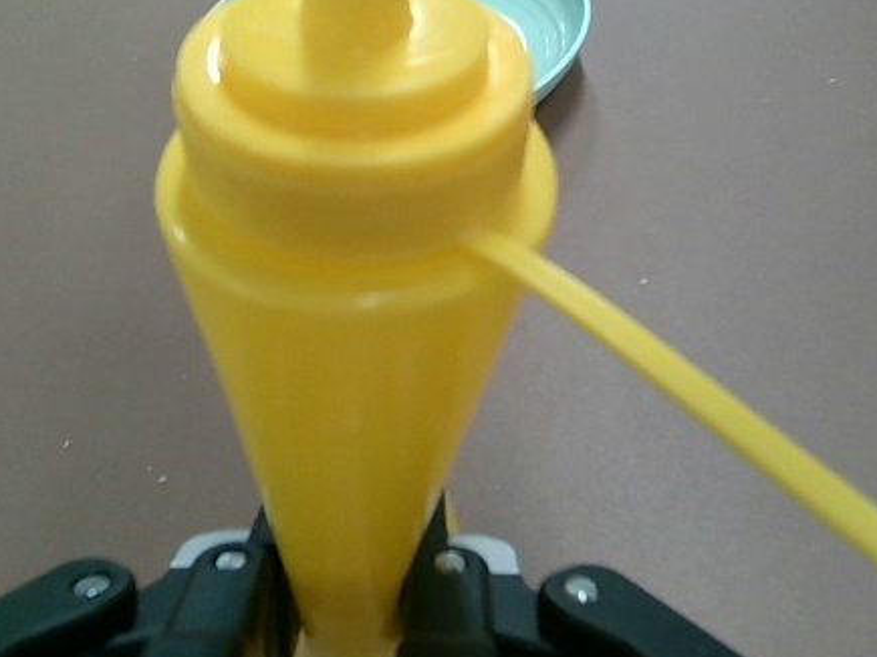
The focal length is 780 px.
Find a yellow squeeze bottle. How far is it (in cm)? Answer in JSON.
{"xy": [355, 134], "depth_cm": 6.4}
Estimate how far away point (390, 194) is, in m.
0.064
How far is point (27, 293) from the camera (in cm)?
31.8
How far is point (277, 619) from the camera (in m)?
0.124
